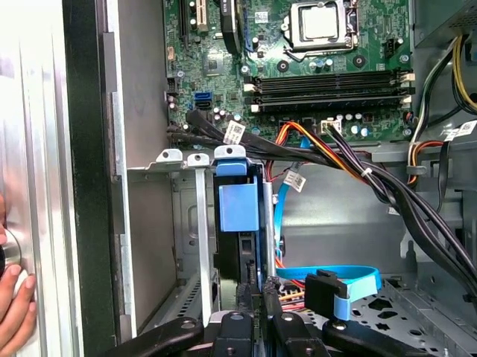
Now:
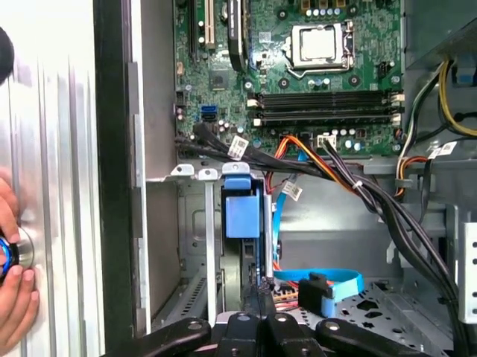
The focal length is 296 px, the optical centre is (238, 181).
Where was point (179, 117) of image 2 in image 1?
[171, 106]
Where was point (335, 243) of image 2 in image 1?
[342, 238]
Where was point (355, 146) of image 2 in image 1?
[361, 131]
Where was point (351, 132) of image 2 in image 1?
[357, 116]
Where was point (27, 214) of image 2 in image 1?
[13, 215]
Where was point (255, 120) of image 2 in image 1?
[252, 106]
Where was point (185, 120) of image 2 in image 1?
[177, 109]
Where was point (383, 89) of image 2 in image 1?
[391, 69]
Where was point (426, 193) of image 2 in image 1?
[444, 179]
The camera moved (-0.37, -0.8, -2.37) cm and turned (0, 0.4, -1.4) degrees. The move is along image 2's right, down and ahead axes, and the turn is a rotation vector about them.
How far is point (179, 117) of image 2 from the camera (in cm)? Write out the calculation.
Match in image 1: (171, 106)
Lens distortion: small
With the camera's turn undone = (171, 106) rotated by (0, -0.4, 1.4) degrees = (171, 104)
Disparity in y = 104 - 117 = -13 px
Pixels from centre = 104 - 181 = -77 px
Depth = (focal length * move down - pixels from centre * move ahead) / disparity = (296 * (-0.8) - (-77) * (-2.37)) / (-13) = (-236.8 - 182.49) / (-13) = -419.29 / (-13) = 32.3 cm
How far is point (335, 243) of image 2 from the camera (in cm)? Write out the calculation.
Match in image 1: (342, 238)
Lens distortion: small
With the camera's turn undone = (342, 238) rotated by (0, -0.4, 1.4) degrees = (338, 240)
Disparity in x = 338 - 335 = 3 px, too small to triangulate
Depth by eye ≈ 33.8 cm
